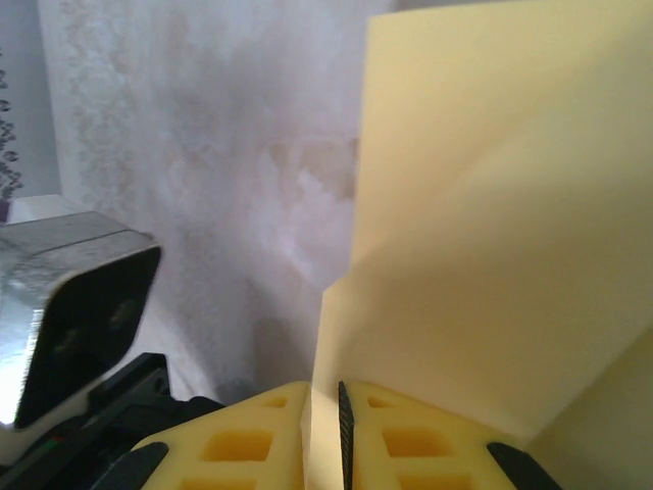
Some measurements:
[request] If you stretched a string from the point at (269,288) straight to the point at (397,407), how long would it be in inches?
[reply] About 2.9 inches.
[request] If you stretched a string from the point at (277,124) straight to the point at (281,330), how long would it be in inches?
[reply] About 2.7 inches.
[request] If you stretched a string from the point at (192,334) straight to the point at (365,81), how long would it be in inches?
[reply] About 6.3 inches.
[request] From where the camera is, is the point at (164,233) the more distant one compared to the point at (397,407)? True or false?
[reply] True.
[request] Let me know the depth of the point at (269,288). (Unit: inches)
[reply] About 5.5 inches.
[request] What's the depth to the point at (365,81) in inches?
[reply] About 3.6 inches.
[request] Which is the closer of the two, the point at (277,124) or the point at (192,334)?
[reply] The point at (277,124).
